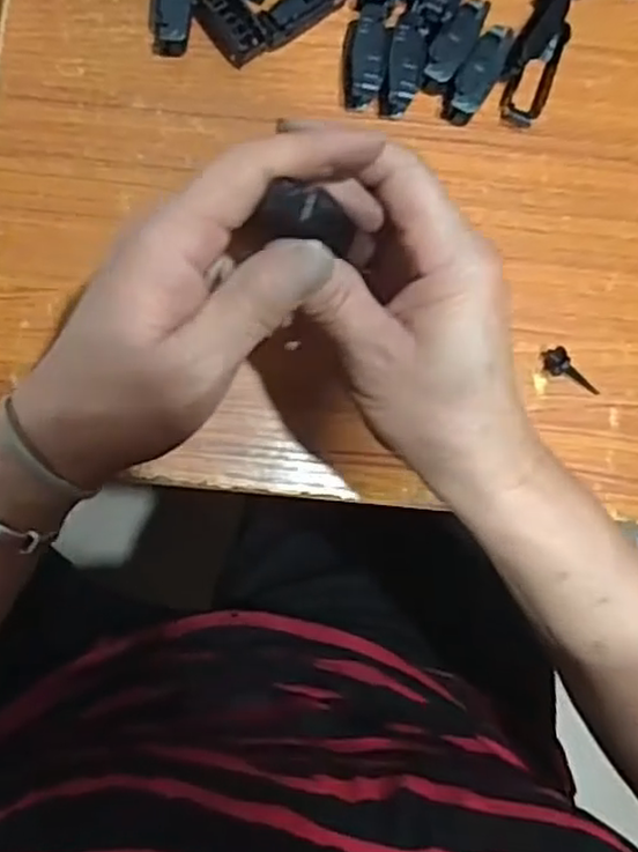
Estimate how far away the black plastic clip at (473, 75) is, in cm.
37.8
